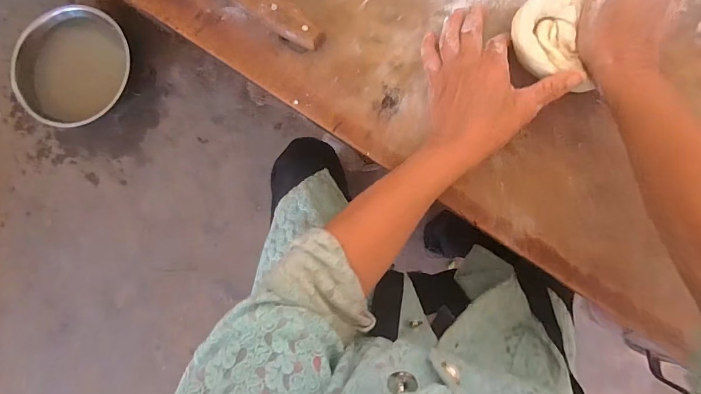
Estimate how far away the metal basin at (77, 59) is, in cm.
100.3
